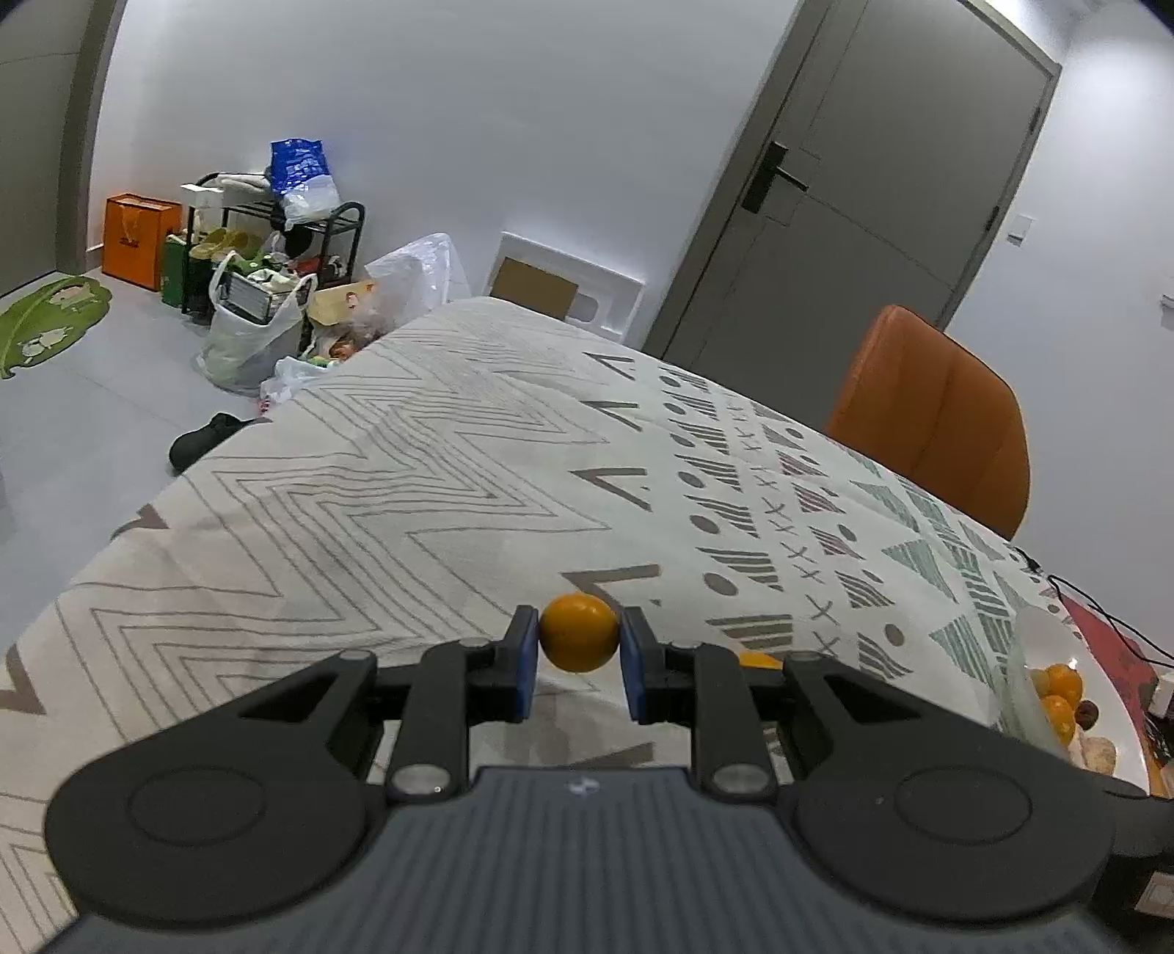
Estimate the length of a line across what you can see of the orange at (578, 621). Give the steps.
Actual size ~ 2.1 cm
Edges: (578, 592), (578, 671)
Size in the image = 671 - 592 = 79 px
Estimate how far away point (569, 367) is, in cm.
38.9
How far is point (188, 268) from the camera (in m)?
1.405
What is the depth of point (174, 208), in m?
1.365
